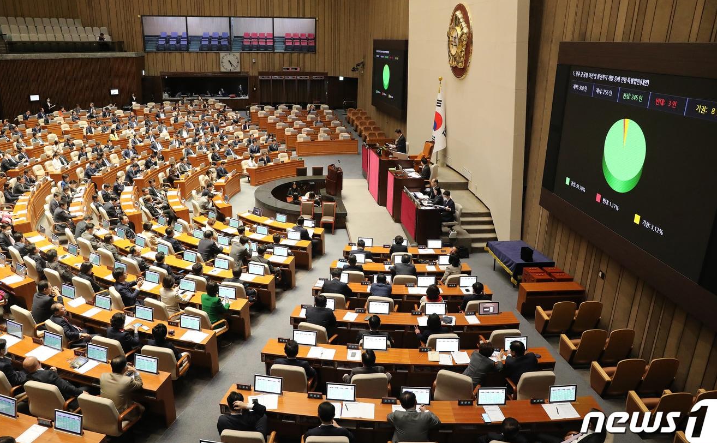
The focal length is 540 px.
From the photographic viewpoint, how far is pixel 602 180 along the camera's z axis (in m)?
8.64

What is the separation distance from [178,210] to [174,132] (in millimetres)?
11238

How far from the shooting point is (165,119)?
26095 mm

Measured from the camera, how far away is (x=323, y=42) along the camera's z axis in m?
33.2

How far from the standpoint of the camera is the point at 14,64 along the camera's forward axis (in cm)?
2463

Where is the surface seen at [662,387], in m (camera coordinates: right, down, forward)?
(4.06, 2.22, 7.23)

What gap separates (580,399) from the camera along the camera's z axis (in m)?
6.19

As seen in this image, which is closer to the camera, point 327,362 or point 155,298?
point 327,362

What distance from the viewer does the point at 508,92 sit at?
11.9 meters

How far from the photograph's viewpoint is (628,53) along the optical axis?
7.89m

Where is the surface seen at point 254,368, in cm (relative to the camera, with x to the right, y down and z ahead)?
(-151, 214, 785)

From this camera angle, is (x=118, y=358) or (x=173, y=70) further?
(x=173, y=70)

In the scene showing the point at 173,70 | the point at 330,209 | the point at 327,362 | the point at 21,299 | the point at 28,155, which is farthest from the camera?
the point at 173,70

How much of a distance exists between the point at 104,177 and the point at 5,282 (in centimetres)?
838

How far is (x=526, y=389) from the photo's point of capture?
634 centimetres

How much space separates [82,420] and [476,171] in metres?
11.1

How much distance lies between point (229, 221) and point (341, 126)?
14695 millimetres

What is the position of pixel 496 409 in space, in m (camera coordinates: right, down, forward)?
(1.51, 2.06, 5.93)

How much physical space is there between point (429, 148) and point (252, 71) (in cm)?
1949

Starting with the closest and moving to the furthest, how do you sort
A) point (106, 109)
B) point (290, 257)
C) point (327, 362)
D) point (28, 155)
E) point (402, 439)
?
1. point (402, 439)
2. point (327, 362)
3. point (290, 257)
4. point (28, 155)
5. point (106, 109)

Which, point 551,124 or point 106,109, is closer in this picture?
point 551,124

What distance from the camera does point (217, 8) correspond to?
31.7m

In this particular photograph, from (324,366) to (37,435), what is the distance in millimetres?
3157
